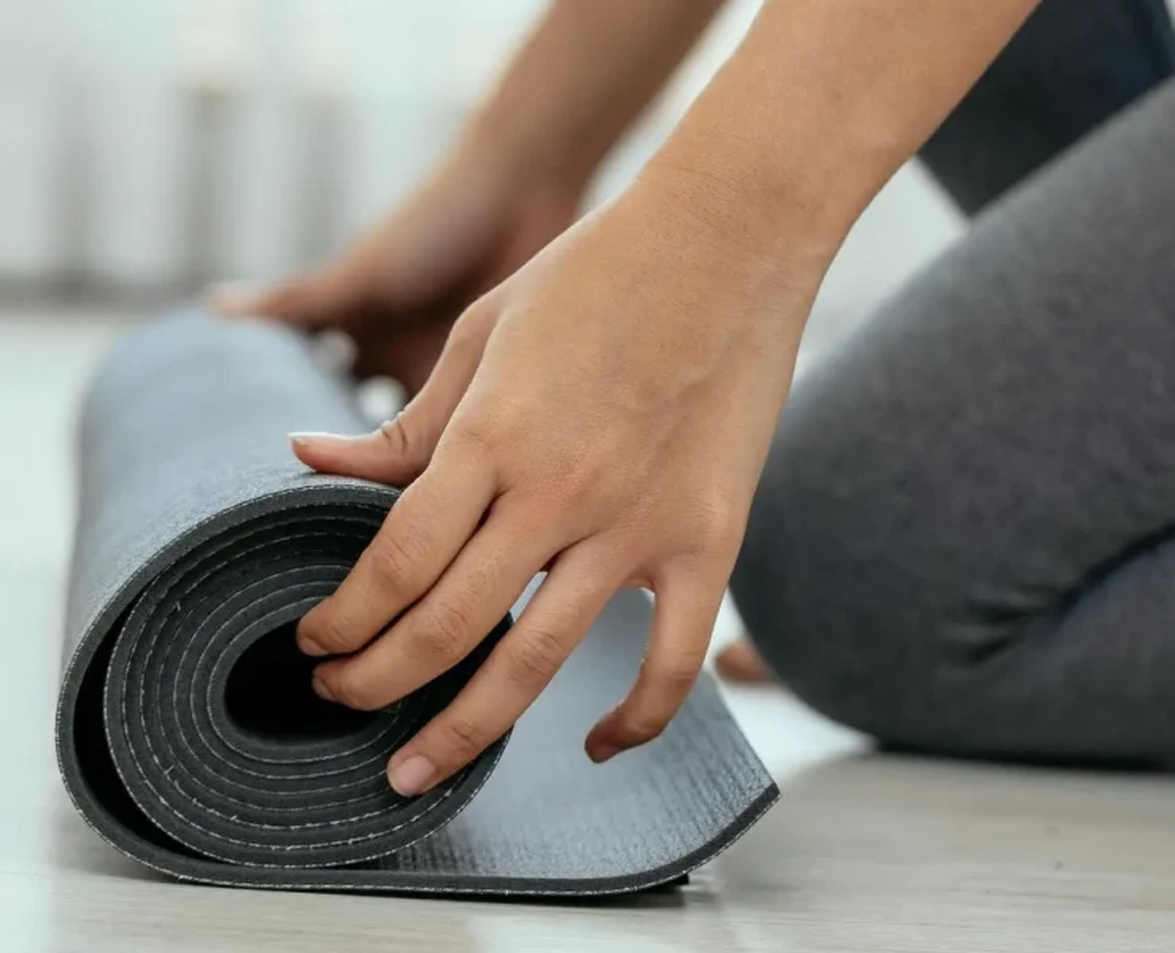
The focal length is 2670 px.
the gray yoga mat located at (242, 682) camera range (centimeters) ... 67.4
